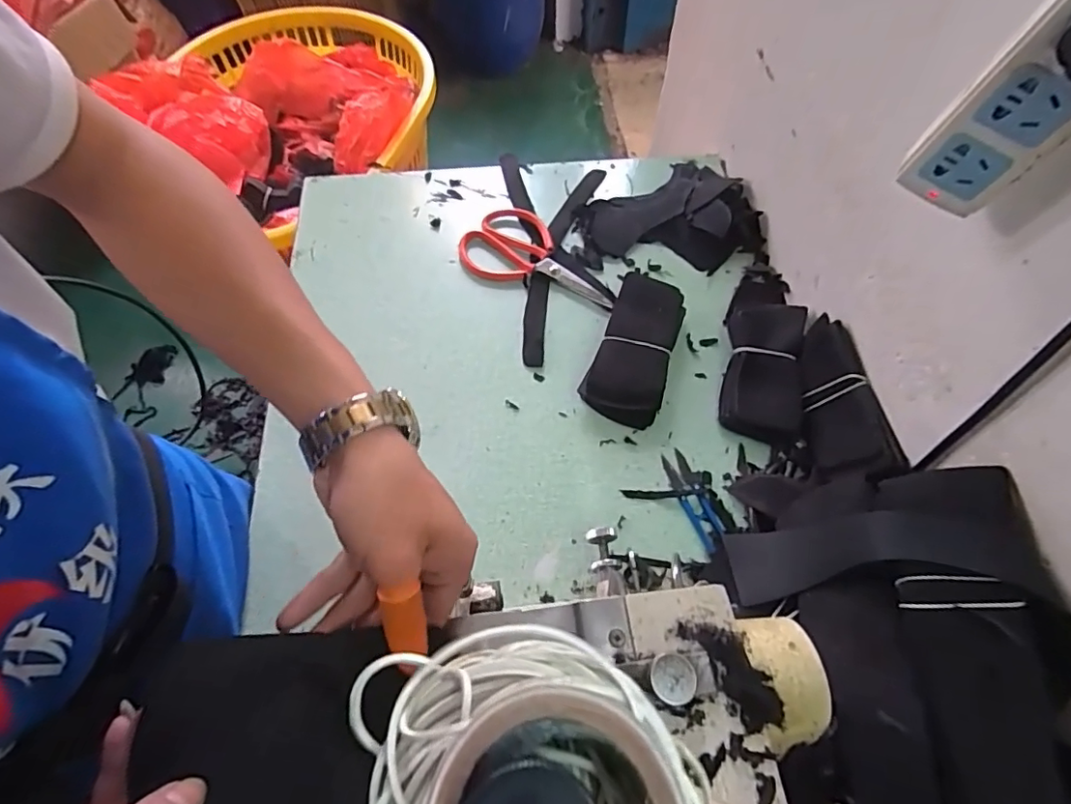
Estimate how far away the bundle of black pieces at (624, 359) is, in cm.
55.9
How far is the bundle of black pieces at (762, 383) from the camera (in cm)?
53.7
